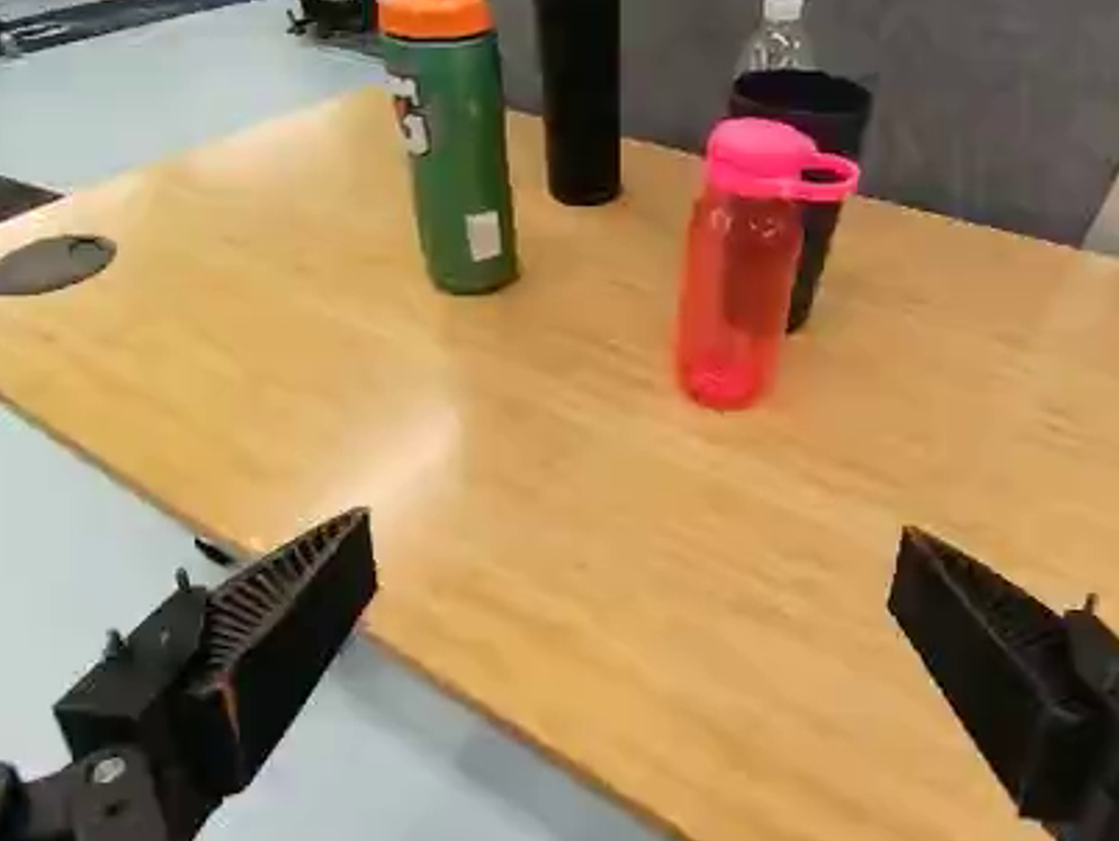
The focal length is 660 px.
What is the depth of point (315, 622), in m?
0.149
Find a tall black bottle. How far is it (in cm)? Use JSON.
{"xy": [577, 54], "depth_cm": 55.8}
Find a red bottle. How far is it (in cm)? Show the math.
Location: (739, 279)
Endpoints: (685, 390), (795, 128)
Span in the image = sqrt((795 - 685)^2 + (390 - 128)^2) = 284 px
Physical span: about 16.9 cm
Depth = focal length * physical span / span in the image = 660 * 16.9 / 284 = 39.3 cm
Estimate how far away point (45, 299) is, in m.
0.500
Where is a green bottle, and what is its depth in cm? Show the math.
Location: (452, 151)
Endpoints: (401, 138), (505, 118)
Span in the image = sqrt((505 - 401)^2 + (138 - 118)^2) = 106 px
Physical span: about 7.1 cm
Depth = focal length * physical span / span in the image = 660 * 7.1 / 106 = 44.2 cm
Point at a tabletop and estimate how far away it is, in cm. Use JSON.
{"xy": [160, 274], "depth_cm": 52.8}
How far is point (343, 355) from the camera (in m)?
0.464
